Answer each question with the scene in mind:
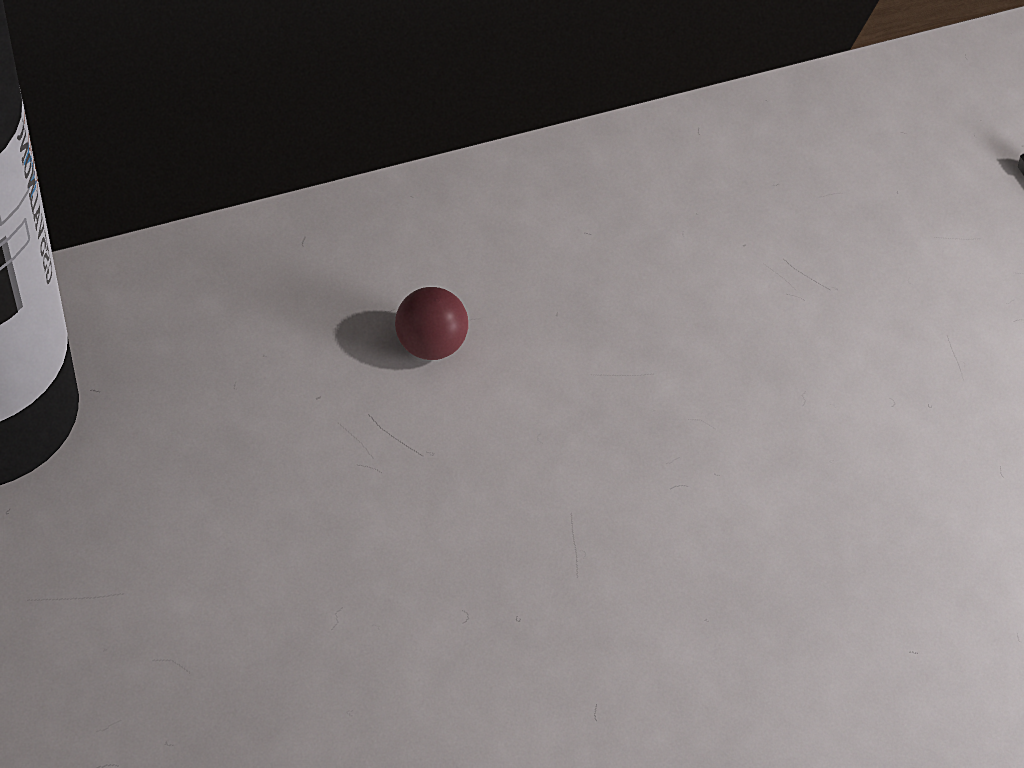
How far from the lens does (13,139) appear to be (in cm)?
28.7

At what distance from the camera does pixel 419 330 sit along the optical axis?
439mm

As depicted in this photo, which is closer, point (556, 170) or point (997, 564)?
point (997, 564)

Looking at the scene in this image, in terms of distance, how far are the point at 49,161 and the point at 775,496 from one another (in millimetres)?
619

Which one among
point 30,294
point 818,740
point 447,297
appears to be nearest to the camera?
point 30,294

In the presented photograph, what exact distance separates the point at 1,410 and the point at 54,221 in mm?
550

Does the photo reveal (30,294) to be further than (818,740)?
No

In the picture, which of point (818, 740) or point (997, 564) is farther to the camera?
point (997, 564)

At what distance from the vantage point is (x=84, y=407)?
41.1 cm

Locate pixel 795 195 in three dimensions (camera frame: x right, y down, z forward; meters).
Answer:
(0.162, -0.107, 0.588)

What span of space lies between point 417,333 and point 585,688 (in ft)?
0.527

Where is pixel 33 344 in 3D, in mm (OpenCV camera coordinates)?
(-160, -13, 344)

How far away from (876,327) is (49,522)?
0.404 m

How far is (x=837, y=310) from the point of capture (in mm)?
542

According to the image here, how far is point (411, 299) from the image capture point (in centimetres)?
44.4

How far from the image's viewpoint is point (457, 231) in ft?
1.680

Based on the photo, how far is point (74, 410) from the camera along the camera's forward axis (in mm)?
402

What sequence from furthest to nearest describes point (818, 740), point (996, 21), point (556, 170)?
1. point (996, 21)
2. point (556, 170)
3. point (818, 740)

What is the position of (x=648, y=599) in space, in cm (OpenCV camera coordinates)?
(5.5, 8.7, 41.9)

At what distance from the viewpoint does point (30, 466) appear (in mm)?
387

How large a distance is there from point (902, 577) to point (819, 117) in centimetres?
31.0

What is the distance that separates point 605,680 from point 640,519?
7.4 cm

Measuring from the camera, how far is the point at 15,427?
0.364 m
